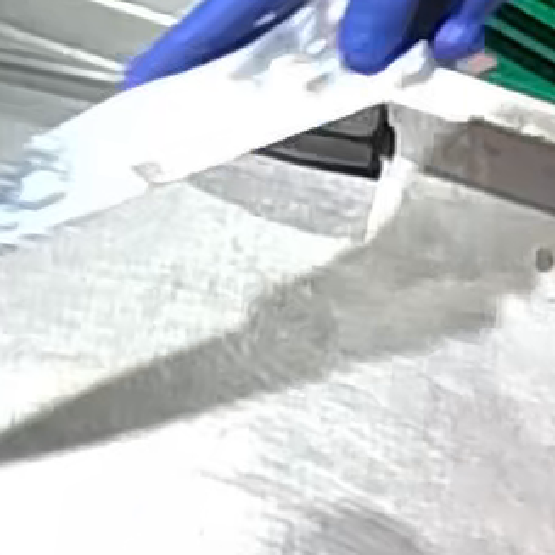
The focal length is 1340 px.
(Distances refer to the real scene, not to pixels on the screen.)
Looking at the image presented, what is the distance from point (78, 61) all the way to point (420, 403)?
25.1cm

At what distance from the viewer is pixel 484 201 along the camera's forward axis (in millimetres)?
651

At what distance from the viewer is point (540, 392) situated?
1.978 ft

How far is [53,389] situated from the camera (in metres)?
0.607

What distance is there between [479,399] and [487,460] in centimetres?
3.0

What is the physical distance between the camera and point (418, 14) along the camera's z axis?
45.7 cm

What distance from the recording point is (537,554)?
22.15 inches

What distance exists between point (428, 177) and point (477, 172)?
0.081 ft

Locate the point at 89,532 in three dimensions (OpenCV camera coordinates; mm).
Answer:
(-80, 108, 583)

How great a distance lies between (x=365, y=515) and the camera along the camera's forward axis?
0.578 meters

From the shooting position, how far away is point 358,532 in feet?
1.879

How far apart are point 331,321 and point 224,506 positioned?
0.334ft

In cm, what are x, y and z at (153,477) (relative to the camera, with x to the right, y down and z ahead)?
(-5.3, 8.7, 59.2)

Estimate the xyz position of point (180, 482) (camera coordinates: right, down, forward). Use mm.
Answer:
(-41, 89, 589)

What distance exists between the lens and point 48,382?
0.608 metres

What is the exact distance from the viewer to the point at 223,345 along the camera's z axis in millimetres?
622
